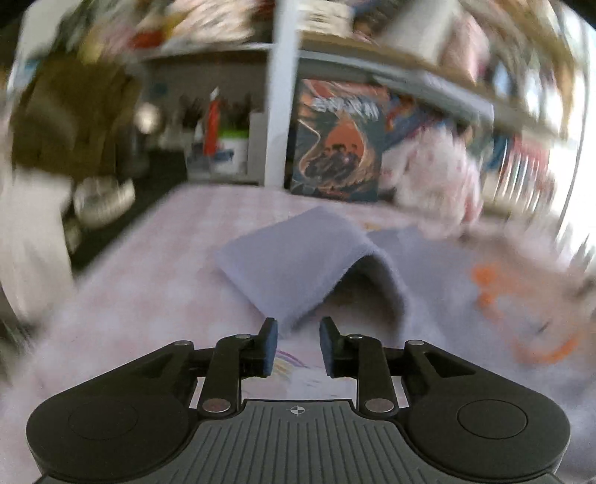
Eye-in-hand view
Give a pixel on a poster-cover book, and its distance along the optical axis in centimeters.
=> (x=337, y=142), 49.1 cm
